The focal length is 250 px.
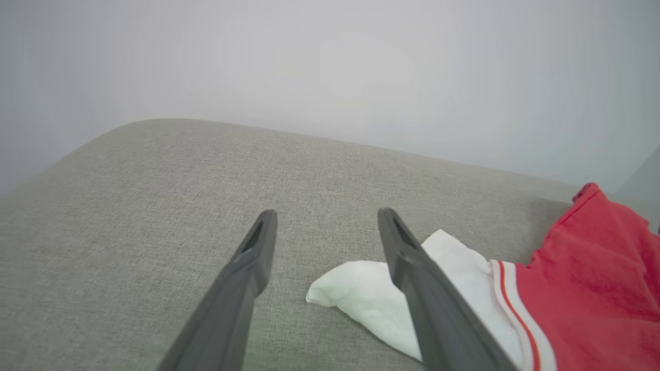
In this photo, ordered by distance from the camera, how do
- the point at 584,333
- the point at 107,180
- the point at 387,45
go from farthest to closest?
the point at 387,45
the point at 107,180
the point at 584,333

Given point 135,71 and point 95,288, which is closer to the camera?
point 95,288

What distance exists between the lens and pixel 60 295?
15.1 cm

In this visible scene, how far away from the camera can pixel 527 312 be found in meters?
0.160

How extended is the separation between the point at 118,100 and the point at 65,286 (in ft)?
1.698

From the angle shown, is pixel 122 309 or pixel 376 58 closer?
pixel 122 309

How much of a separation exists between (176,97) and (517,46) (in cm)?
64.5

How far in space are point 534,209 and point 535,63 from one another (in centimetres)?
31.8

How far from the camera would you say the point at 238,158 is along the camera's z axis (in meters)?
0.300

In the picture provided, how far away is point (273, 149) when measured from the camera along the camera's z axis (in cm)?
33.0

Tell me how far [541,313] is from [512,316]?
0.023 metres

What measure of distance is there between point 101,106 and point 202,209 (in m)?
0.528

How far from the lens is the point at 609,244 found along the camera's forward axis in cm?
20.6

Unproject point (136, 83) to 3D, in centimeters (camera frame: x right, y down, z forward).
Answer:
(-38.6, -19.2, 50.2)

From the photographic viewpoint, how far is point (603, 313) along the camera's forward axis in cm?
17.3

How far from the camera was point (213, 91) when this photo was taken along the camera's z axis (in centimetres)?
50.0

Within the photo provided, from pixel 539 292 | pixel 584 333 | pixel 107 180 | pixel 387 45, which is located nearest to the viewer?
pixel 584 333

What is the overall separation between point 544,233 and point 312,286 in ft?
0.813

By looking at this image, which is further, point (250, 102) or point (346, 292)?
point (250, 102)

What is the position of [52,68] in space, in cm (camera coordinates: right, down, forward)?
(-56.5, -22.6, 49.0)

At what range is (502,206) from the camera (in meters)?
0.282

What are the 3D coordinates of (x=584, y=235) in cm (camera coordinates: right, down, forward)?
(22.8, 5.1, 21.8)

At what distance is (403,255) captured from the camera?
78 millimetres
